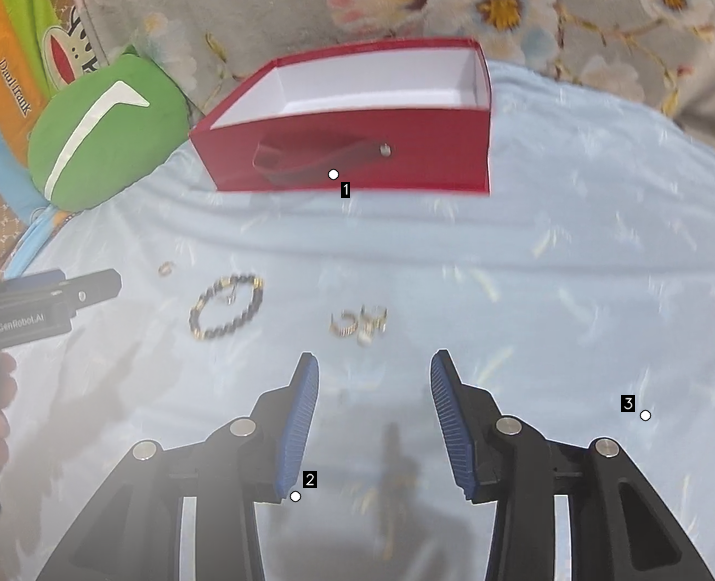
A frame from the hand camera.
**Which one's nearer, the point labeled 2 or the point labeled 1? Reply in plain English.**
The point labeled 2 is the nearer one.

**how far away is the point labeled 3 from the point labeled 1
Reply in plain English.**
Approximately 32.1 cm.

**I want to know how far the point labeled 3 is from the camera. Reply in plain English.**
I'd estimate 13.8 cm.

